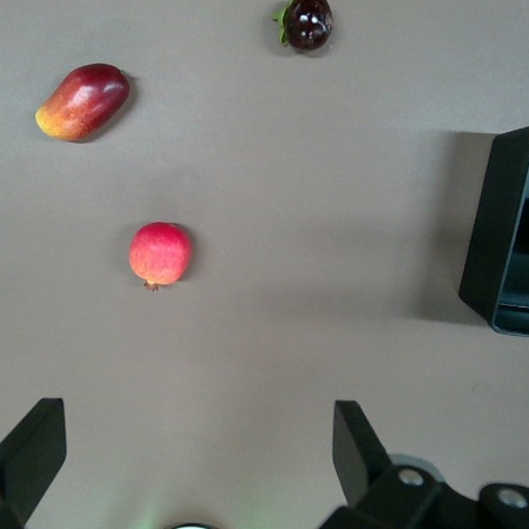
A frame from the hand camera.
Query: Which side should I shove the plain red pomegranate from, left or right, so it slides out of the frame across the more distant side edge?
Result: left
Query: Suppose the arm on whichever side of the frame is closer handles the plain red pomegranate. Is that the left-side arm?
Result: yes
